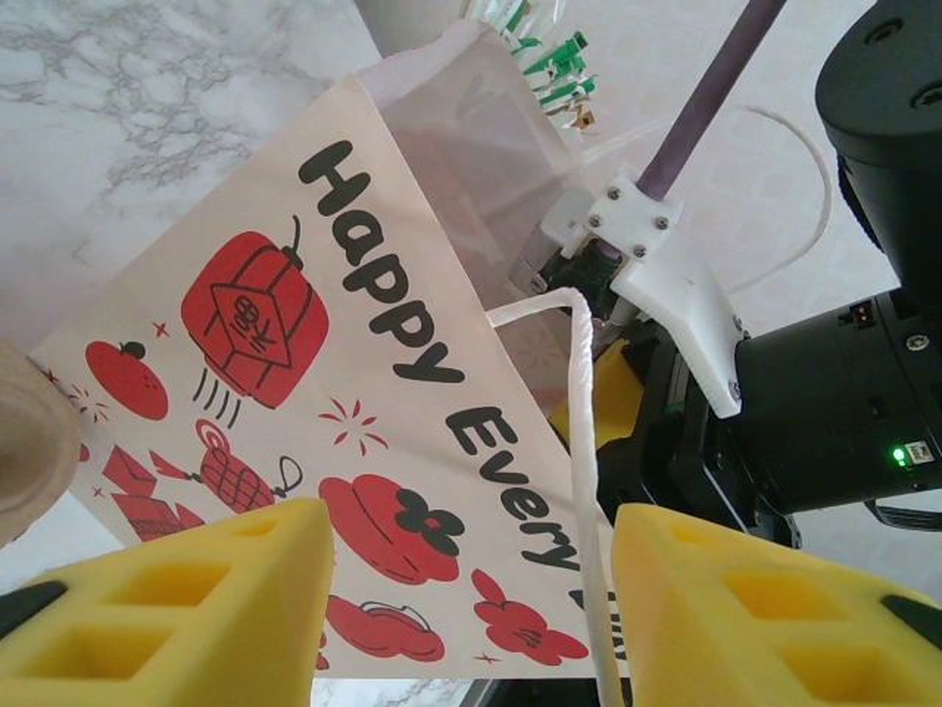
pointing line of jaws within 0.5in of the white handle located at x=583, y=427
no

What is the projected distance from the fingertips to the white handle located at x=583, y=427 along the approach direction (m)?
0.036m

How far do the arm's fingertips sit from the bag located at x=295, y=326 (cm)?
9.4cm

